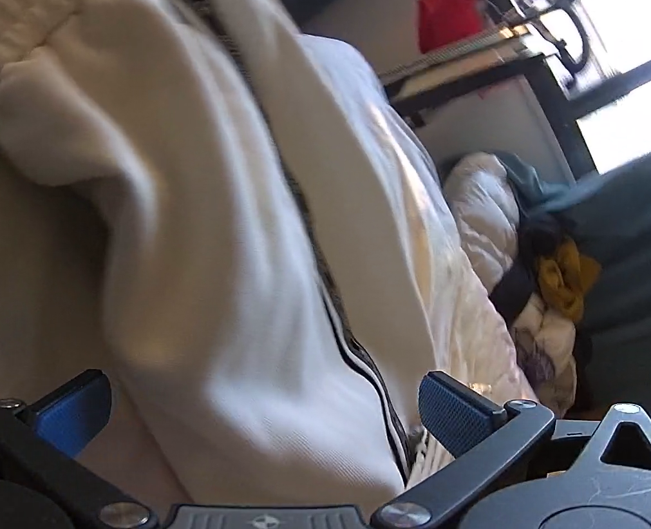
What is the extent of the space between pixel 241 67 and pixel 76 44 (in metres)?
0.103

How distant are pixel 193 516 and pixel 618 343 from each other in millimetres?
2094

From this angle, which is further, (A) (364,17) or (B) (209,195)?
(A) (364,17)

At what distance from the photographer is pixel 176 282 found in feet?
0.538

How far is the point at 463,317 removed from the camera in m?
0.605

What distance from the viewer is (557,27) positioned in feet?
3.605

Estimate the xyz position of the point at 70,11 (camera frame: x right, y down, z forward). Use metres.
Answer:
(-0.095, -0.097, 0.148)

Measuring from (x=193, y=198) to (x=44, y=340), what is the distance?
0.083 m

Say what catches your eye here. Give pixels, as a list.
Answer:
- black striped tape (307, 211)

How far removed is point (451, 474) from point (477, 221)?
1183 mm

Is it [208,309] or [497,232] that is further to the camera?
[497,232]

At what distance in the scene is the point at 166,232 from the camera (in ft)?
0.536

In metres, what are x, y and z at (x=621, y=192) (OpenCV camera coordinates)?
(0.994, -0.232, 1.381)

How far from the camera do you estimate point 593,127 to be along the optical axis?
5.206 feet

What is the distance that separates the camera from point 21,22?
141 mm

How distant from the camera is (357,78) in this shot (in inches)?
21.86

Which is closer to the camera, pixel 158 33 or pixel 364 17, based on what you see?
pixel 158 33

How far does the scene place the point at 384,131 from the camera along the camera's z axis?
0.549 metres
